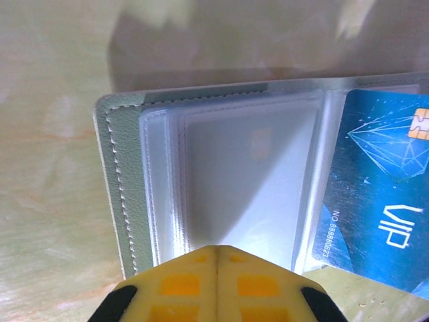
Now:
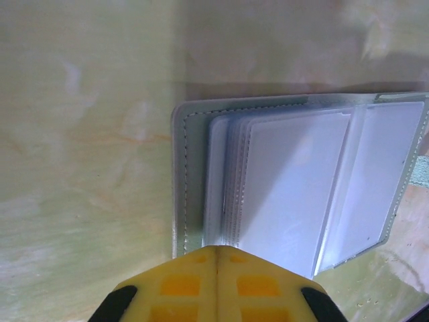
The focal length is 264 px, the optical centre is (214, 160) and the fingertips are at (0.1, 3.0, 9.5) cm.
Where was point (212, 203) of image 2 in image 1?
[155, 203]
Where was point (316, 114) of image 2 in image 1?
[272, 102]
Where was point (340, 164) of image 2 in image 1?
[315, 156]
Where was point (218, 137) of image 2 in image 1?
[150, 131]
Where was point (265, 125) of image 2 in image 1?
[204, 117]
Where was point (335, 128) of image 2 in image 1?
[299, 117]
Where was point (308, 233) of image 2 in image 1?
[279, 232]
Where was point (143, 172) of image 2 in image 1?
[76, 170]
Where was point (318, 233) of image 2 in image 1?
[293, 232]
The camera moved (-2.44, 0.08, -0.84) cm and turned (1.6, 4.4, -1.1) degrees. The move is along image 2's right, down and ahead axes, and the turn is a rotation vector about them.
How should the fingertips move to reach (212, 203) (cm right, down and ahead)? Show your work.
In image 1: (155, 203)
Lens distortion: small
Corrected for the turn = (155, 203) rotated by (-1.6, -4.4, 1.1) degrees = (132, 210)
Shift in x = 132 - 212 = -80 px
Pixels from centre = 132 - 214 = -82 px
Depth = (focal length * move right - pixels from centre * move ahead) / shift = (264 * (-2.44) - (-82) * (-0.84)) / (-80) = (-644.16 - 68.88) / (-80) = -713.04 / (-80) = 8.9 cm
Right of the camera = (x - centre x) * depth / focal length = (212 - 214) * 8.9 / 264 = -0.1 cm
Down from the camera = (y - centre y) * depth / focal length = (203 - 160) * 8.9 / 264 = 1.4 cm
Offset = (right, down, depth) - fingertips = (-0.1, 1.4, 8.9) - (0.1, 3.0, 9.5) = (-0.2, -1.6, -0.6) cm
Would closing now pinch that exact spot? maybe
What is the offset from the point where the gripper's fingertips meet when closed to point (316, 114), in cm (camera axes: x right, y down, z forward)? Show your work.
In image 1: (272, 102)
Lens distortion: small
Corrected for the turn = (272, 102) rotated by (-1.6, -4.4, 1.1) degrees = (252, 111)
Shift in x = 252 - 316 = -64 px
Pixels from centre = 252 - 214 = 38 px
Depth = (focal length * move right - pixels from centre * move ahead) / shift = (264 * (-2.44) - 38 * (-0.84)) / (-64) = (-644.16 - (-31.92)) / (-64) = -612.24 / (-64) = 9.6 cm
Right of the camera = (x - centre x) * depth / focal length = (316 - 214) * 9.6 / 264 = 3.7 cm
Down from the camera = (y - centre y) * depth / focal length = (114 - 160) * 9.6 / 264 = -1.7 cm
Offset = (right, down, depth) - fingertips = (3.7, -1.7, 9.6) - (0.1, 3.0, 9.5) = (3.6, -4.7, 0.1) cm
Would closing now pinch that exact spot? no
